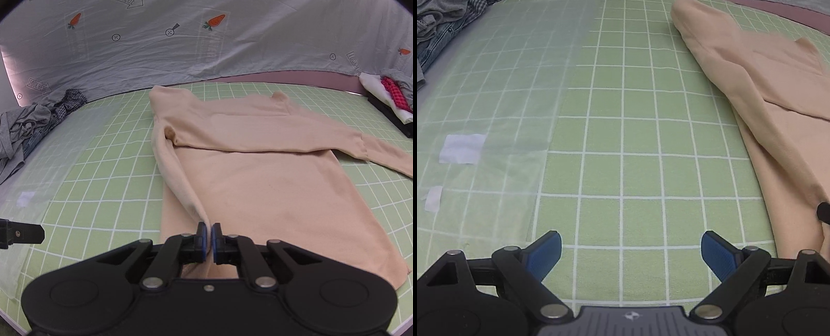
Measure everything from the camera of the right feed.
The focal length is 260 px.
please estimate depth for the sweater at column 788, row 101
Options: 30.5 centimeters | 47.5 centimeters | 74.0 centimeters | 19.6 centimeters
30.5 centimeters
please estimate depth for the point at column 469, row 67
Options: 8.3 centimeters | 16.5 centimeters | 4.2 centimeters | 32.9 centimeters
32.9 centimeters
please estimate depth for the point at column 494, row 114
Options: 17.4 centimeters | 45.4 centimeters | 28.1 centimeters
28.1 centimeters
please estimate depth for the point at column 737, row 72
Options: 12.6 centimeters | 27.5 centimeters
27.5 centimeters
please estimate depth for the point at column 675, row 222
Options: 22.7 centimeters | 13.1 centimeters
22.7 centimeters
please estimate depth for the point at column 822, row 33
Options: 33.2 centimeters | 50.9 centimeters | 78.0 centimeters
50.9 centimeters
